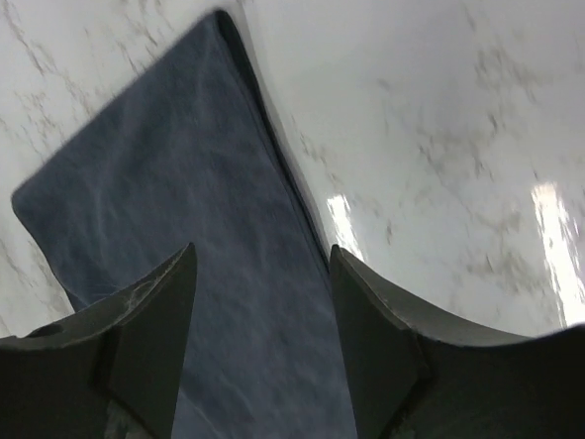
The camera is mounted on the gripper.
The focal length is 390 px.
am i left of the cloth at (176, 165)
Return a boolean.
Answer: false
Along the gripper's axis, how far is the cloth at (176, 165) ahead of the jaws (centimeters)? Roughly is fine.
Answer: 13 centimeters
